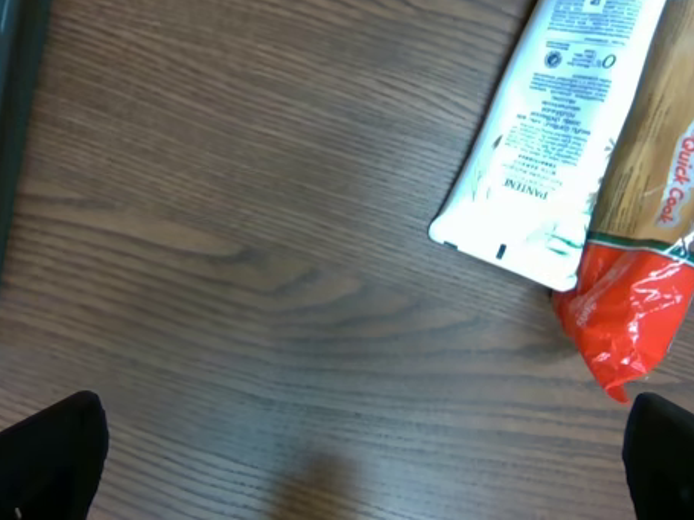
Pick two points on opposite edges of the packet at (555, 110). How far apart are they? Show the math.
Real size ≈ 6.0 cm
Edge pixels: (498, 92), (620, 132)
Apparent size = √((620 − 498)² + (132 − 92)²) = 128 px
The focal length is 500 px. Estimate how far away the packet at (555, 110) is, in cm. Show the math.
Depth = focal length × real size / apparent size = 500 × 6.0 / 128 = 23.4 cm
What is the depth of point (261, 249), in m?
0.27
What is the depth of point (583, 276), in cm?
23.3
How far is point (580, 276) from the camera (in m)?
0.23
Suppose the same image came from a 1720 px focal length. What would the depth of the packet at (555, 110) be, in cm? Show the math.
Depth = focal length × real size / apparent size = 1720 × 6.0 / 128 = 80.6 cm
